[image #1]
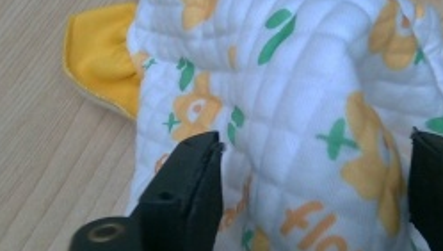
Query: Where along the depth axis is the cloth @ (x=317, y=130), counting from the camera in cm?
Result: 7.9
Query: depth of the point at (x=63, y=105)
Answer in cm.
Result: 20.1
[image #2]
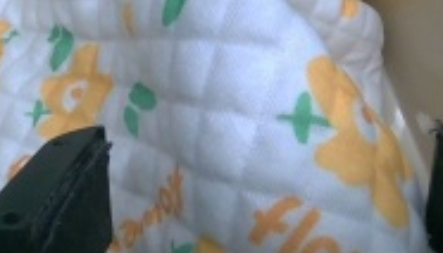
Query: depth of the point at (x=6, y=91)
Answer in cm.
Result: 15.3
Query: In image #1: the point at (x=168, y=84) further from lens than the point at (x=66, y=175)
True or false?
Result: False.
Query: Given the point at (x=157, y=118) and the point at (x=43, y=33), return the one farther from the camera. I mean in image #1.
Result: point at (x=43, y=33)
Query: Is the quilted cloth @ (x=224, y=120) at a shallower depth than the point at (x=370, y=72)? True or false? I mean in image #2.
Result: True.
